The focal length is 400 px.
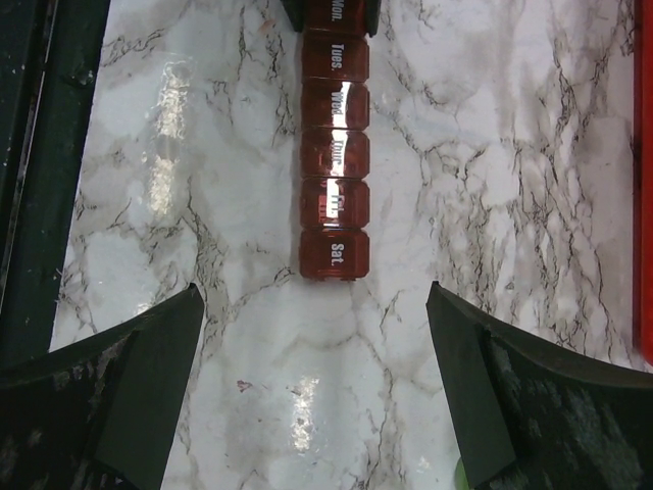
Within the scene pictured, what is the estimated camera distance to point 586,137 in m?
0.284

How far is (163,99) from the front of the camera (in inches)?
9.31

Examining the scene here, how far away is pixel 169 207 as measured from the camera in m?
0.234

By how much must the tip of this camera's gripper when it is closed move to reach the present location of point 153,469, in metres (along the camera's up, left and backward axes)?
(-0.042, 0.042, 0.040)

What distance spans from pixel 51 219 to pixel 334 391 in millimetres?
194

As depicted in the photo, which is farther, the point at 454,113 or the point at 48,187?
the point at 454,113

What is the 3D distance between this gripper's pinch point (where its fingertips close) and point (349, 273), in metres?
0.080

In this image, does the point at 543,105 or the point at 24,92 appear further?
the point at 543,105

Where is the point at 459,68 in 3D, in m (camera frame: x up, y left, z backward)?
(0.121, -0.089, -0.270)

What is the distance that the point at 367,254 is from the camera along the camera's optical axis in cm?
23.3

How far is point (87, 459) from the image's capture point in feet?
0.264

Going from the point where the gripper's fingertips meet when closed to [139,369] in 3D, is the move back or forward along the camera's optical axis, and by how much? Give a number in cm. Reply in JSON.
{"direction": "back", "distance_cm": 4.7}

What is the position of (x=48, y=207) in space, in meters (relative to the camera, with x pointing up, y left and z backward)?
(0.023, 0.162, -0.228)

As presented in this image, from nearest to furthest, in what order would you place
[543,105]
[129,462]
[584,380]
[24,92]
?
[584,380], [129,462], [24,92], [543,105]

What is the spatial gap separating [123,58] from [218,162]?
82 millimetres

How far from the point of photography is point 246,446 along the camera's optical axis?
9.22 inches

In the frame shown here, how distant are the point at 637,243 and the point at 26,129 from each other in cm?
40.4

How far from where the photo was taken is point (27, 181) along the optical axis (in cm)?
22.8

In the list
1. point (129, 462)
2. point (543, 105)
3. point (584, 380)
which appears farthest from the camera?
point (543, 105)

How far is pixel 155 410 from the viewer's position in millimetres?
111

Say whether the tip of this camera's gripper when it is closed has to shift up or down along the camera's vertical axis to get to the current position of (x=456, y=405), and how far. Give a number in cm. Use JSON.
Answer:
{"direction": "down", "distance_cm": 2.8}

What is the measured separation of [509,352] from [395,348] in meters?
0.172

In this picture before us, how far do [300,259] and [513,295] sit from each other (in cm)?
14.7

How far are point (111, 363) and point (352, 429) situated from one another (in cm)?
18.9

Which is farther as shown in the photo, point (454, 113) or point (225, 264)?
point (454, 113)

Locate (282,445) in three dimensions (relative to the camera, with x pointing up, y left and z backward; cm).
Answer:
(-11.8, 2.8, -23.8)

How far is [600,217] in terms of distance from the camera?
0.283m
